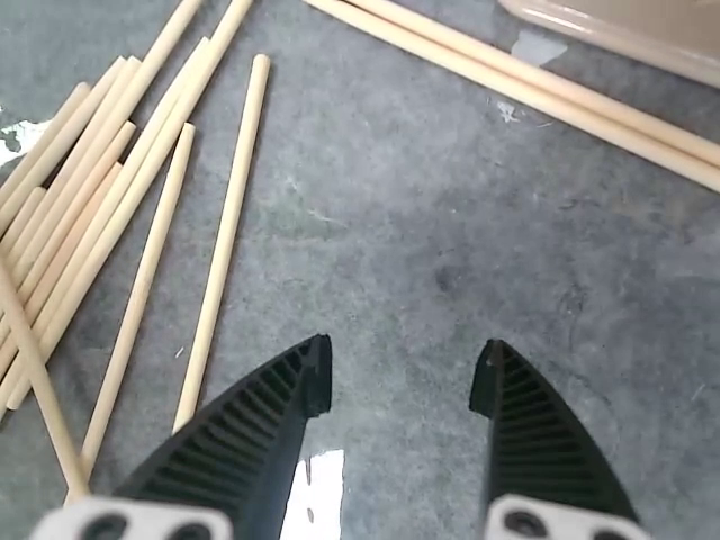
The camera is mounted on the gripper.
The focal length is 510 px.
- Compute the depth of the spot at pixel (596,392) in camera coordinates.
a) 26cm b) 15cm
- b
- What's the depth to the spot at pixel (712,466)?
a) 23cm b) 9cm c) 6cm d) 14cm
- d
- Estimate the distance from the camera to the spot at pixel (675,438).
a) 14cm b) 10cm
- a
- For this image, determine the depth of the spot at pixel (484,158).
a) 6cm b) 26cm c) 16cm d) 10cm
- c
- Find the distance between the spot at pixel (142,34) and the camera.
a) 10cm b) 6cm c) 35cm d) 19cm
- d
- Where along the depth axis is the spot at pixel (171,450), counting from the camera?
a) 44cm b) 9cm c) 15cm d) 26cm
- b
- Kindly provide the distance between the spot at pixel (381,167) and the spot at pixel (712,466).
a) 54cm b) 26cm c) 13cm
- c
